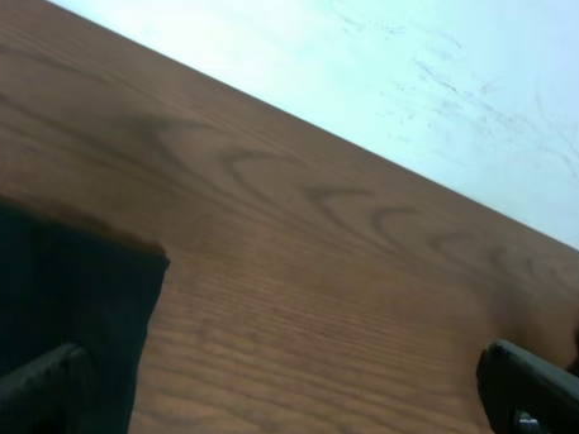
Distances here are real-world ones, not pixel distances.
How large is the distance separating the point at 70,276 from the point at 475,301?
498mm

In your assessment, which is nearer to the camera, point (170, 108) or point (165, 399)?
point (165, 399)

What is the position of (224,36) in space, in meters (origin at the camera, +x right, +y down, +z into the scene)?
(-0.066, -0.184, 0.417)

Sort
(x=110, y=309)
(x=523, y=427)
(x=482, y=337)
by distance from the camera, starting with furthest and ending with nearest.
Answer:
(x=482, y=337) > (x=110, y=309) > (x=523, y=427)

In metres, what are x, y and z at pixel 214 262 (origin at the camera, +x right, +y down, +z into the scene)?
(-0.069, 0.042, 0.380)

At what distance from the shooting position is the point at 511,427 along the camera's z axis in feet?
0.28

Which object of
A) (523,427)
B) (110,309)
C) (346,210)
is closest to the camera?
(523,427)

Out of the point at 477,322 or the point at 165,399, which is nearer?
the point at 165,399

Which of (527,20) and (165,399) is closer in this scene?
(165,399)

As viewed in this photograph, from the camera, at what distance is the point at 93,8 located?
1.306 feet

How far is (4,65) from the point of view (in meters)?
0.35

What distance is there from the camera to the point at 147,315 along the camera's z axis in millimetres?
319

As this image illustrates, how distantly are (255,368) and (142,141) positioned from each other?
23.5cm

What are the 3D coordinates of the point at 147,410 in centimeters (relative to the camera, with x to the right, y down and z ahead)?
(-10.7, 14.5, 30.6)

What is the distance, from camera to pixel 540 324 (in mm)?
625

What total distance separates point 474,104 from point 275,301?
0.32 meters

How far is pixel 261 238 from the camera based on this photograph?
418 mm

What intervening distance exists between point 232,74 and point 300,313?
271 millimetres

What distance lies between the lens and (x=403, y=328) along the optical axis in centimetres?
47.4

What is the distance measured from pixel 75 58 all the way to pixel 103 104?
52 millimetres

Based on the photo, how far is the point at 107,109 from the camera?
15.03 inches

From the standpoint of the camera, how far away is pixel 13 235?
279 mm

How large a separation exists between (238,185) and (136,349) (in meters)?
0.19
